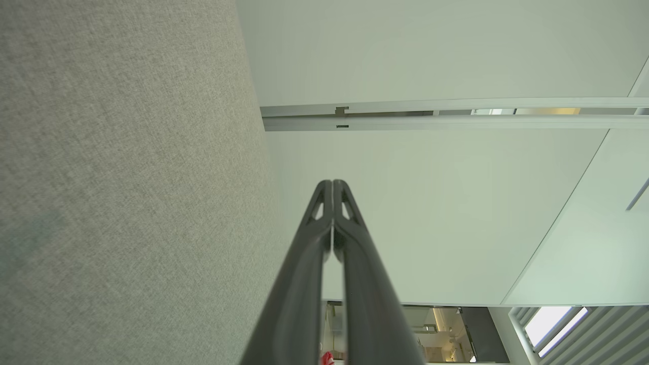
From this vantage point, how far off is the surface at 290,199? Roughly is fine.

876 mm.

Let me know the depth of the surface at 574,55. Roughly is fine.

538 mm.

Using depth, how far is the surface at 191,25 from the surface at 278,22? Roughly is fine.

419 mm.

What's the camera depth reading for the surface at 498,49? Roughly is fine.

551 mm.

